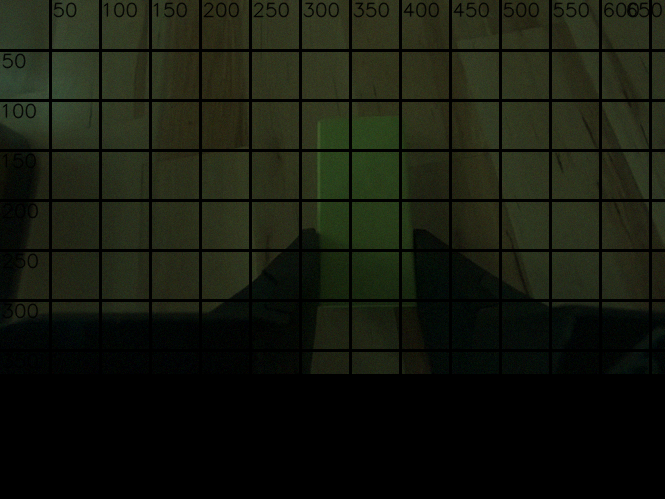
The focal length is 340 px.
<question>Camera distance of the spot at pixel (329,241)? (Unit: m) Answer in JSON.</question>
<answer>{"value_m": 0.097}</answer>
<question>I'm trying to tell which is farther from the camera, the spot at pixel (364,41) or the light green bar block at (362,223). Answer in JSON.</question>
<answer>{"value": "spot at pixel (364,41)"}</answer>
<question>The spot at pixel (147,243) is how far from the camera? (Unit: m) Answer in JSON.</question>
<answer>{"value_m": 0.121}</answer>
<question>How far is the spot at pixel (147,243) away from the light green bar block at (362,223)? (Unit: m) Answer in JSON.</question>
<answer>{"value_m": 0.080}</answer>
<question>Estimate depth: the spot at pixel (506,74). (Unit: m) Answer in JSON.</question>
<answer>{"value_m": 0.125}</answer>
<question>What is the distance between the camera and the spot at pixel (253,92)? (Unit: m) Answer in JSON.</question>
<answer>{"value_m": 0.134}</answer>
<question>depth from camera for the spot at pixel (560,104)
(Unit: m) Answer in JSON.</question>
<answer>{"value_m": 0.119}</answer>
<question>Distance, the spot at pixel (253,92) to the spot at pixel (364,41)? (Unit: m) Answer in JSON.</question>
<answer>{"value_m": 0.049}</answer>
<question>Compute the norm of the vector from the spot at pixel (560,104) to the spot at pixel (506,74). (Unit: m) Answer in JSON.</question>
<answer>{"value_m": 0.022}</answer>
